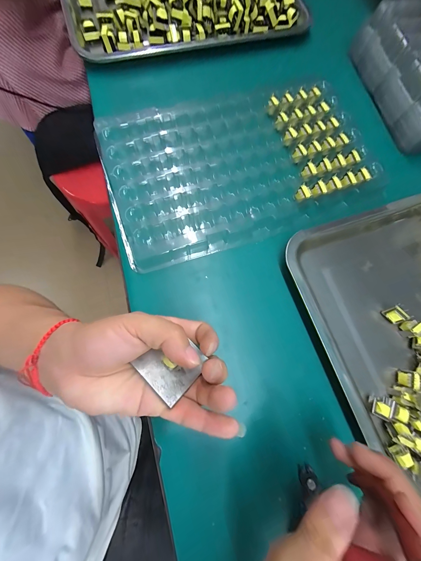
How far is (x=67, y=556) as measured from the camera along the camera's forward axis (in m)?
0.241

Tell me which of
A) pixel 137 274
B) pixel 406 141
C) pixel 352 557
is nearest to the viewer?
pixel 352 557

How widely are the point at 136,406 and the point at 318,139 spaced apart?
0.382 m

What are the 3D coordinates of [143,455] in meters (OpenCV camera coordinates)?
(-0.115, 0.301, 0.365)

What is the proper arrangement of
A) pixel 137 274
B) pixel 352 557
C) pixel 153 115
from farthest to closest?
pixel 153 115, pixel 137 274, pixel 352 557

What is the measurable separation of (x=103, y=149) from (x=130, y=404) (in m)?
0.290

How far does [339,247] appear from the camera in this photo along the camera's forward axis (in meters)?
0.267

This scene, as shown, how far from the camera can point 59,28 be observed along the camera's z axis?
562mm

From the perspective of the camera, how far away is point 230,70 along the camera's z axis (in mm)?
380

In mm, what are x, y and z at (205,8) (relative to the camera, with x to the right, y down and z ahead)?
(-8, -407, 318)

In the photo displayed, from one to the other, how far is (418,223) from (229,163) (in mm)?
274

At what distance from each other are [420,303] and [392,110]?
293 mm

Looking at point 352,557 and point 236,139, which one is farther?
point 236,139

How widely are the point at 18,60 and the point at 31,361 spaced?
0.803 metres

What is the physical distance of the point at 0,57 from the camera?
52.7 cm

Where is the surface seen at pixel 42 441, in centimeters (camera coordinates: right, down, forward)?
(-20.0, 19.1, 25.2)

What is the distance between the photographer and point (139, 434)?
376 mm

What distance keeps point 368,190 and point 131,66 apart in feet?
1.283

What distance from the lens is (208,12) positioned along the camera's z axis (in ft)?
1.052

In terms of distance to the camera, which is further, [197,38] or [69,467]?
[197,38]

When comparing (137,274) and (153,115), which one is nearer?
(137,274)

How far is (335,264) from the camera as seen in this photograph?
0.876 feet

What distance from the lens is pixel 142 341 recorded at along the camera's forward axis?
159mm
